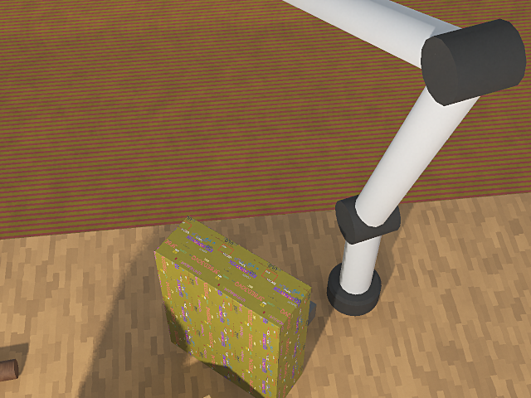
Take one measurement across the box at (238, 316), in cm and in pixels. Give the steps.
True size ≈ 20.3 cm
Endpoints: (156, 268), (303, 354)
Size in the image = √((303 - 156)² + (354 - 268)²) = 170 px
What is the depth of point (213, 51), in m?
2.620
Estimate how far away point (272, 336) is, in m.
0.784
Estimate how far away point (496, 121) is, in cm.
242.4
